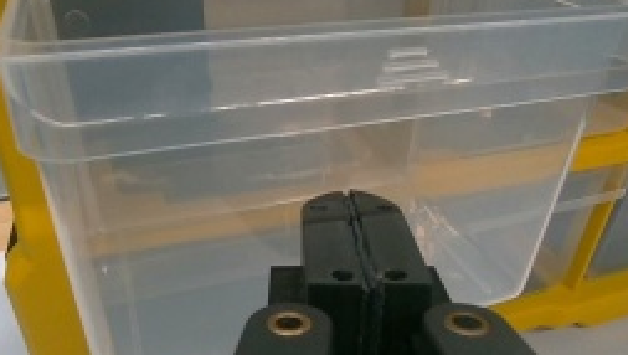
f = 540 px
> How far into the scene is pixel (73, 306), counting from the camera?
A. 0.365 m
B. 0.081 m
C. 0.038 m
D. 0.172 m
D.
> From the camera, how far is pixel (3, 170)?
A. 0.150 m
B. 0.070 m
A.
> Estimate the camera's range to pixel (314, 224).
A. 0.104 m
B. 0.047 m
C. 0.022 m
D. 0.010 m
A.
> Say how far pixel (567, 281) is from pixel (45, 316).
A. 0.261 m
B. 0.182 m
A.
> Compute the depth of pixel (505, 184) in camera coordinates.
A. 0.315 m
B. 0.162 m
B.
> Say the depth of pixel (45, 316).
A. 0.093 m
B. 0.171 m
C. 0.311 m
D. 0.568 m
B.
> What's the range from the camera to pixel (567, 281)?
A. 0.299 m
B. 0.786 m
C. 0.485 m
A.
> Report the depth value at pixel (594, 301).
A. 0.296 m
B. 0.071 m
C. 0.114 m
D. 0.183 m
A.
